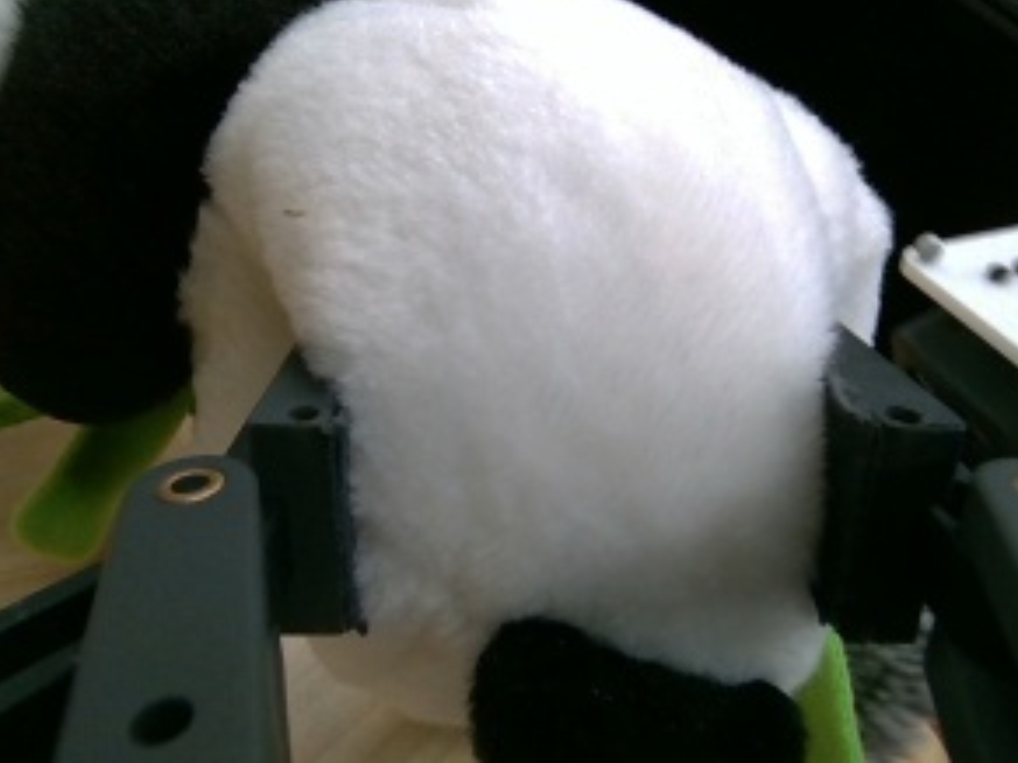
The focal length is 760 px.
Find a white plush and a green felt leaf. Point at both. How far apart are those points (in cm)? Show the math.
White plush: pixel (564, 229), depth ≈ 7.8 cm
Green felt leaf: pixel (64, 516), depth ≈ 17.2 cm
Difference in the image plane ≈ 11.6 cm
Depth difference = 17.2 - 7.8 = 9.4 cm
Straight-line distance = √(difference in the image plane² + depth difference²) = √(11.6² + 9.4²) = 14.9 cm
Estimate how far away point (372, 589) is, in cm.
8.2
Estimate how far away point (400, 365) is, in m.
0.078
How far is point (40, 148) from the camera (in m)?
0.096
